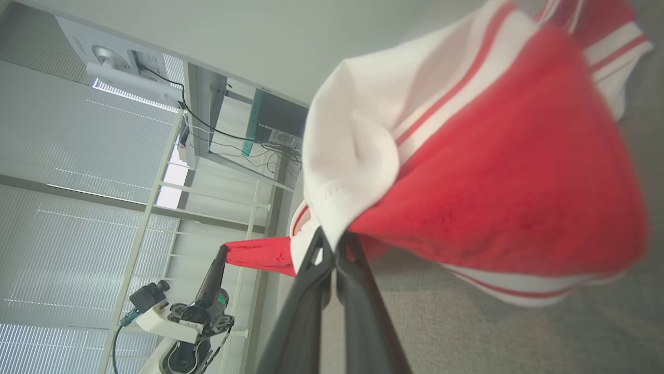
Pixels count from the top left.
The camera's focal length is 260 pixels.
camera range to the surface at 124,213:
158.8 centimetres.
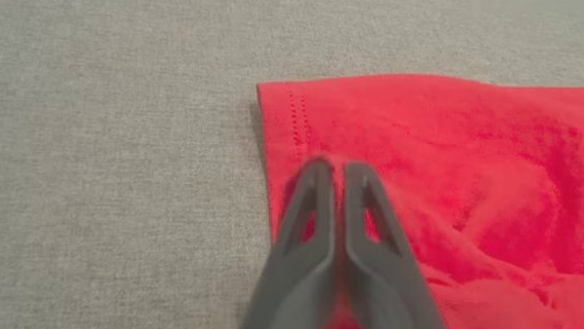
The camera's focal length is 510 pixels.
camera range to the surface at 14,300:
16.1 centimetres.
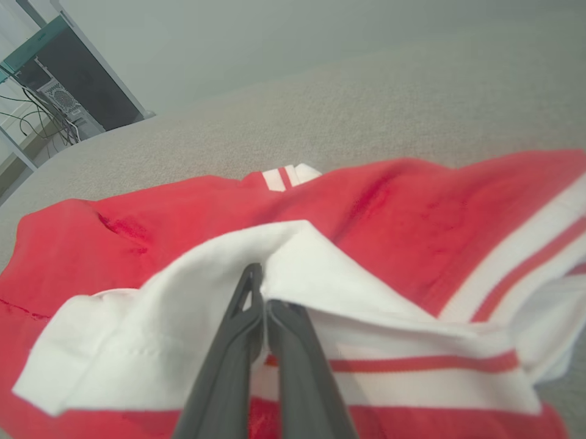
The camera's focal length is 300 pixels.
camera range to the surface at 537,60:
18.6 centimetres.
